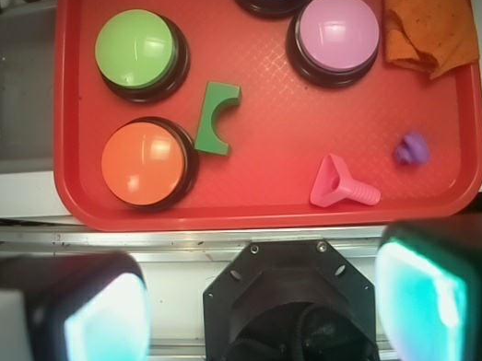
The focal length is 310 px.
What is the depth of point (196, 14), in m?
0.298
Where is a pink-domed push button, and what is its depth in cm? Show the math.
Position in the image: (335, 36)
Edges: (301, 74), (368, 7)
Size in pixels = sqrt((368 - 301)**2 + (74 - 7)**2) = 95 px
Actual size ~ 8.2 cm
Distance = focal length * actual size / size in pixels = 310 * 8.2 / 95 = 26.8 cm
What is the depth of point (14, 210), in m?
0.293
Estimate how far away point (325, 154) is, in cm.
29.4
